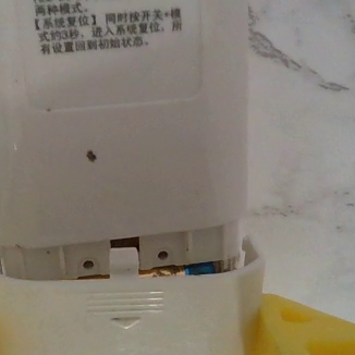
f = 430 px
What's the move from fingertips to the remote at (112, 105), per gripper axis in millimetres? No need to be exact. Reply in plain English.
Approximately 2 millimetres to the left, 48 millimetres up and 0 millimetres forward.
